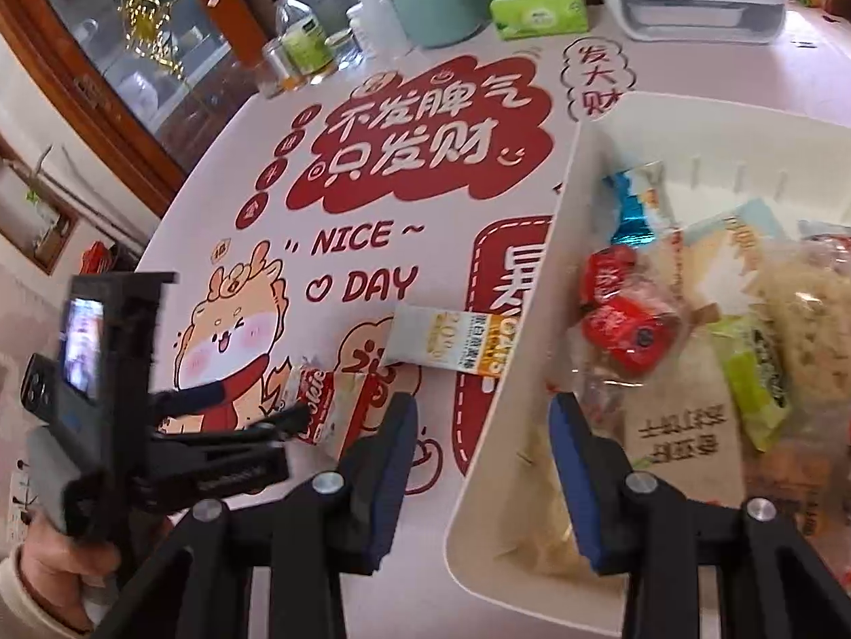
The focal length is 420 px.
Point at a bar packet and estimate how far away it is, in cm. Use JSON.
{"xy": [447, 344], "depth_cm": 27.3}
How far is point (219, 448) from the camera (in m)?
0.166
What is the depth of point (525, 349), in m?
0.193
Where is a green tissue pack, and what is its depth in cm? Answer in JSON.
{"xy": [536, 8], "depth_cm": 46.3}
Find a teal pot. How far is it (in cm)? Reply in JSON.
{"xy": [427, 5], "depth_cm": 49.9}
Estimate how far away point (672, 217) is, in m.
0.292
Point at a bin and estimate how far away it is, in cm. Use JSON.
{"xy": [549, 270], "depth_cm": 21.1}
